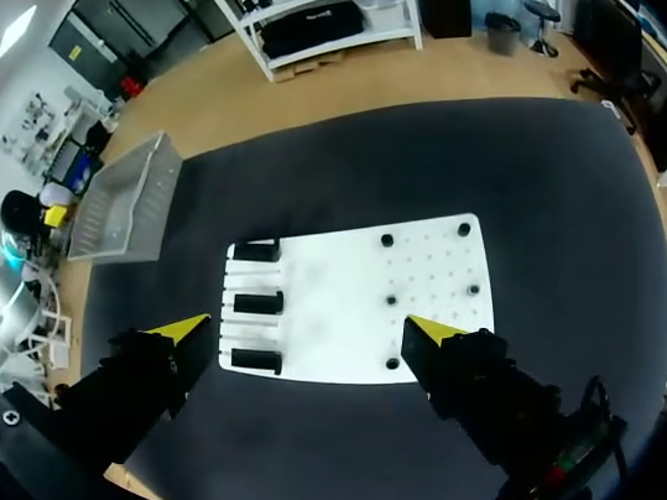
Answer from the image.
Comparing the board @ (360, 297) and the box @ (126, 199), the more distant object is the box.
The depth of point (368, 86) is 136.1 centimetres.
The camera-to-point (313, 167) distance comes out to 33.0 centimetres.
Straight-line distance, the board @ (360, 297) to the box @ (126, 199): 59.5 centimetres.
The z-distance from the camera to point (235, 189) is 36.2 centimetres.
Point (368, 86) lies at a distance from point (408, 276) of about 151.5 centimetres.
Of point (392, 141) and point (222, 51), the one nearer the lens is point (392, 141).
